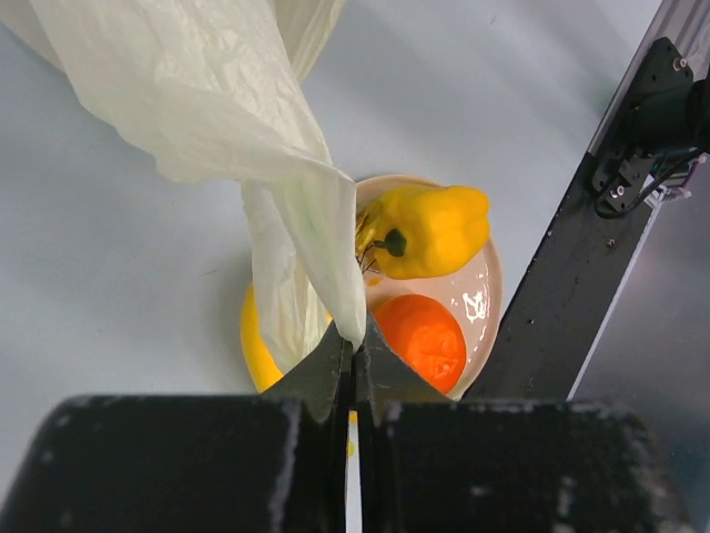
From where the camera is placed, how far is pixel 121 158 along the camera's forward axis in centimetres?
28.5

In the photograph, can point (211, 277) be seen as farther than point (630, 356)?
No

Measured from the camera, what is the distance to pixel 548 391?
444 mm

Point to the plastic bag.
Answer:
[223, 100]

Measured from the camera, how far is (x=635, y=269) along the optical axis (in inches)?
19.14

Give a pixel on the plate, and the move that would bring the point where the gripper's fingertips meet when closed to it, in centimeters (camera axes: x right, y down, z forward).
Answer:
(488, 291), offset (12.2, 0.2, 25.2)

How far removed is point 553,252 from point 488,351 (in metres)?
0.126

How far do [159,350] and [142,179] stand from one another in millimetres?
118

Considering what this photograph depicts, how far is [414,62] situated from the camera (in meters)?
0.364

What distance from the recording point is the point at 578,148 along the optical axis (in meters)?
0.443

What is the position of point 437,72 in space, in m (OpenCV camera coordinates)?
(0.068, -0.170, 0.373)

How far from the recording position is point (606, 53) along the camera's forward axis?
449 mm

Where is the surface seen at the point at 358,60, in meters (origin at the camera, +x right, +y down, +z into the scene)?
(0.000, -0.167, 0.345)

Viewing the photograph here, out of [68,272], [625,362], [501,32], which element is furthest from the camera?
[625,362]

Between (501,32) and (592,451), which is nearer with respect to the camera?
(592,451)

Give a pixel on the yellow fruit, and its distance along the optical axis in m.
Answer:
(427, 230), 0.295 m

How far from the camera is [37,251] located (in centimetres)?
27.0

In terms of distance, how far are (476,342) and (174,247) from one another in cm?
27.0

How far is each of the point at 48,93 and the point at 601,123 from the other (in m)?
0.488

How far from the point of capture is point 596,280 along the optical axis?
0.461m
